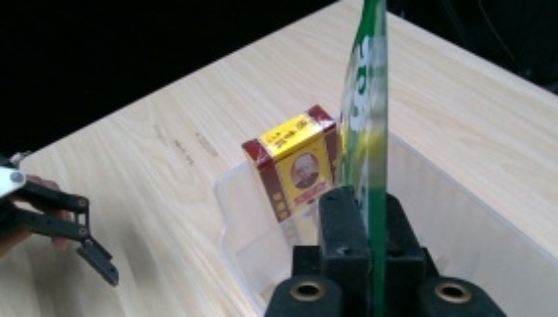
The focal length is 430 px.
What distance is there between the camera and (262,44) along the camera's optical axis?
1.996ft

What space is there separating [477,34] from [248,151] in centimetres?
139.2

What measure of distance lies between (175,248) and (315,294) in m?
0.346

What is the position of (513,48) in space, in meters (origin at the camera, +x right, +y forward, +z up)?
(0.756, 1.352, 0.354)

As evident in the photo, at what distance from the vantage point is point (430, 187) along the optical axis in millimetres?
289

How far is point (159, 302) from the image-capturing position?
0.359 m

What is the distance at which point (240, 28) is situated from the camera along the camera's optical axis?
3.284ft

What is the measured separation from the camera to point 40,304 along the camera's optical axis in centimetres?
38.5

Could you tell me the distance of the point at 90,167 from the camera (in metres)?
0.500

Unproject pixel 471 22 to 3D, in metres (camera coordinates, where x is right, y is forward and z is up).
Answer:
(0.643, 1.413, 0.451)

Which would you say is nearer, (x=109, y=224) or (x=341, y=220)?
(x=341, y=220)

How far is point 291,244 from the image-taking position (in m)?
0.328

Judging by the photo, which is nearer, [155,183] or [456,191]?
[456,191]

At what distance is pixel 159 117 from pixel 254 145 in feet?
0.963

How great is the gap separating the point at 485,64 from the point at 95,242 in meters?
0.437

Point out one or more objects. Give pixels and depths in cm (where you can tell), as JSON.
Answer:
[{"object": "bag", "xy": [369, 100]}, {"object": "box", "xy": [293, 163], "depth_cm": 27.8}, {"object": "bin wall", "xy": [505, 256], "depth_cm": 25.0}]

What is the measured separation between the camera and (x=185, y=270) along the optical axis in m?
0.375
